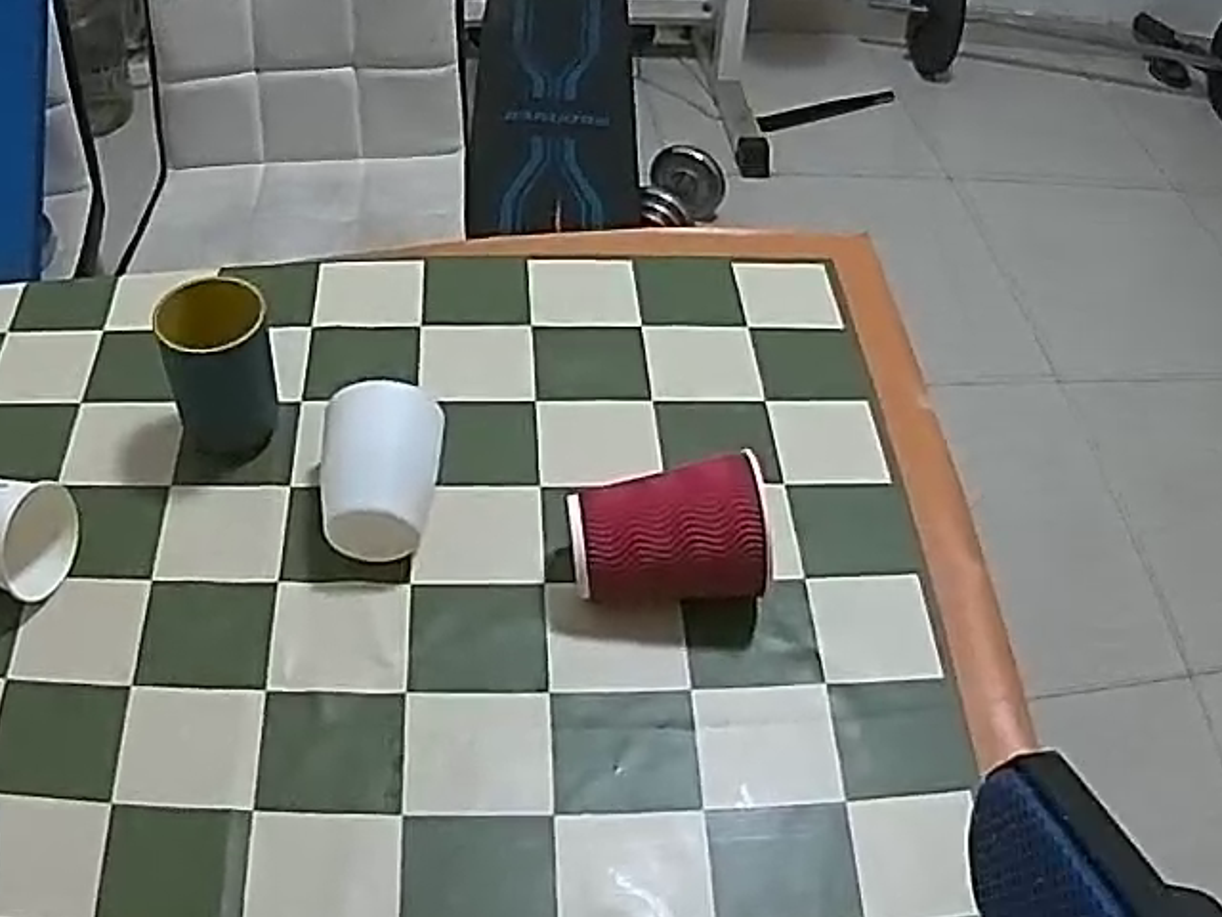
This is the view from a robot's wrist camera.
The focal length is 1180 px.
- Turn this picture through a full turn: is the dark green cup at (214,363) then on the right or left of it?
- Left.
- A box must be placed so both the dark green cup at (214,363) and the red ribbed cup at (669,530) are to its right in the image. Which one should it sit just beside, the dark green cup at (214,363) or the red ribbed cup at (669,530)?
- The dark green cup.
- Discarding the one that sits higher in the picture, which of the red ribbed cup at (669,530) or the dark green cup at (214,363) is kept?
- The red ribbed cup.
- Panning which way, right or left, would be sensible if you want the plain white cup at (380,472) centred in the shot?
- Left.
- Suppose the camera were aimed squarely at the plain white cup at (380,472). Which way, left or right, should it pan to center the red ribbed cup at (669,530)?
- Right.
